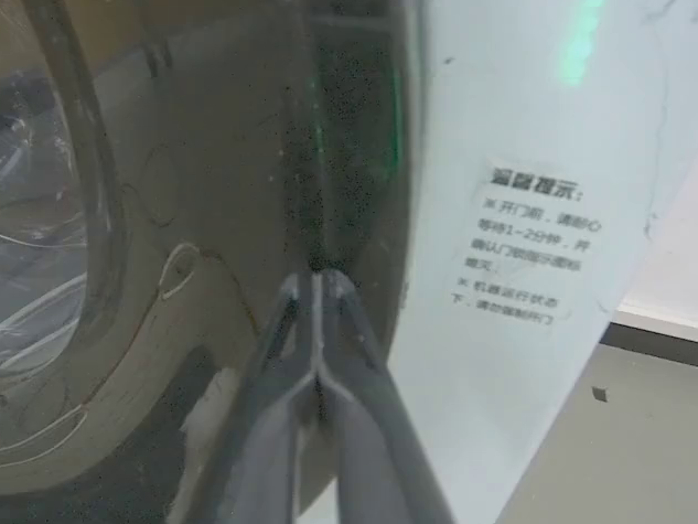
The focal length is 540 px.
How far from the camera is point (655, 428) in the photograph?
74.2 centimetres

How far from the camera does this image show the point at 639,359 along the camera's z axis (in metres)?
0.843

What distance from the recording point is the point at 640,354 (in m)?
0.851

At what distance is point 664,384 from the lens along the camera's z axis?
0.810 m

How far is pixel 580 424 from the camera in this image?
73.0 centimetres

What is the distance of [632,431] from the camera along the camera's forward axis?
0.733m

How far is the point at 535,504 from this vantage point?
2.061 feet

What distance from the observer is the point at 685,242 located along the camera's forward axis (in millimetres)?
699
